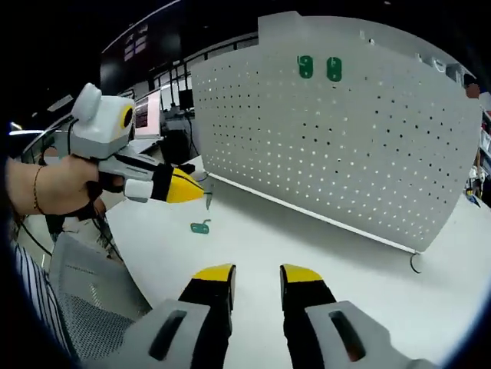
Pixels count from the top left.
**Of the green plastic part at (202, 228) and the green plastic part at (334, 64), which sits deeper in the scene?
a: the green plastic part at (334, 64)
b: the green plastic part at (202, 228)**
b

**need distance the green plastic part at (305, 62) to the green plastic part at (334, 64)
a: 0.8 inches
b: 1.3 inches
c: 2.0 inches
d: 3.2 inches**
c

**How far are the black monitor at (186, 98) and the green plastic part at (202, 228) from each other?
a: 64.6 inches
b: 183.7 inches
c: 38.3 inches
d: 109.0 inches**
d

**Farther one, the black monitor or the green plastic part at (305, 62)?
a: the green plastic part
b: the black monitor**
b

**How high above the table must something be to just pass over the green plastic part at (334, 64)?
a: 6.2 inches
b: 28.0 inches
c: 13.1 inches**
c

